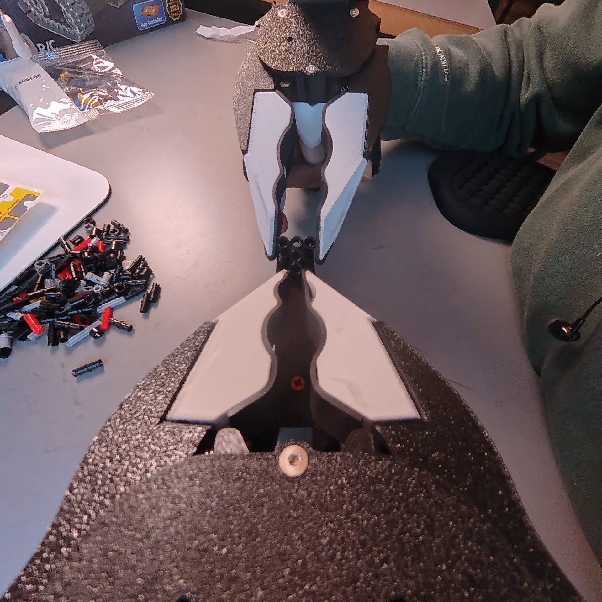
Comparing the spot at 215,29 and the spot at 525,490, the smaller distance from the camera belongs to the spot at 525,490.
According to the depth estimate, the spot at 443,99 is 10.1 inches from the camera.
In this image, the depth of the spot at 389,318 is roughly 8.4 inches.
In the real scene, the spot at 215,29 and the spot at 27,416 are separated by 21.6 inches, point to point.
